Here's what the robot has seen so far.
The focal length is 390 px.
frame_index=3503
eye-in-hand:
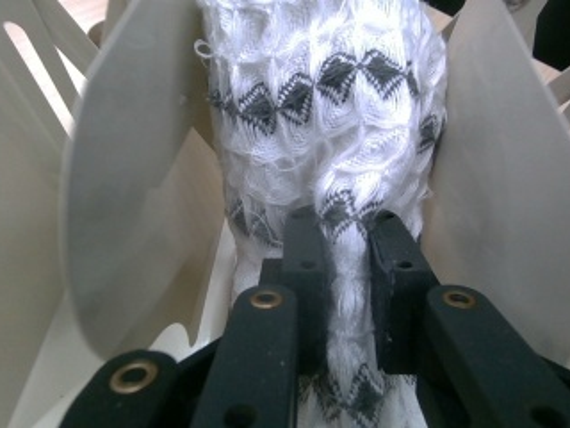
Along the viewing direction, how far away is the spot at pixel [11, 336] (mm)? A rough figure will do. Depth: 184 millimetres.
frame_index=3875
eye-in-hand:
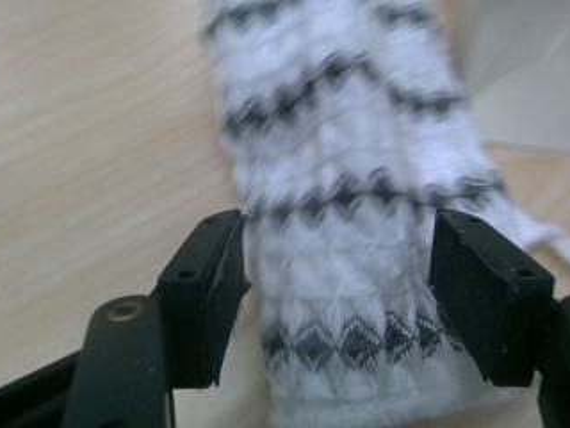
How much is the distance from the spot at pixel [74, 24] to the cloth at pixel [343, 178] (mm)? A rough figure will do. ~147 millimetres
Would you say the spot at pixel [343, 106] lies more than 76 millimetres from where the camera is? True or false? true
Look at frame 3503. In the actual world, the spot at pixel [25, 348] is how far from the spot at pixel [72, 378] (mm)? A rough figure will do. Best guess: 27 millimetres.
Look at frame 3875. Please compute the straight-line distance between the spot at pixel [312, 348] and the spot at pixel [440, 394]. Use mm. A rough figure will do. About 31 millimetres apart.
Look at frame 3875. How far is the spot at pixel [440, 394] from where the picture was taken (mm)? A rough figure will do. The camera is 87 millimetres from the spot at pixel [440, 394].
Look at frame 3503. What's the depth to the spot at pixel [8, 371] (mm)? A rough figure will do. It's about 181 millimetres away.
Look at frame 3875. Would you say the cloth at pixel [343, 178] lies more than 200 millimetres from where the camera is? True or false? false
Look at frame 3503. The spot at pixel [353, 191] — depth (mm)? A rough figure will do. It's about 94 millimetres away.
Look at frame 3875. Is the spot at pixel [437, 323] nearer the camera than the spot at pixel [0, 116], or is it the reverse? It looks like the spot at pixel [437, 323] is nearer.
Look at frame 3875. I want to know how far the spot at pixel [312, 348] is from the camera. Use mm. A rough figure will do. Maybe 90 millimetres.
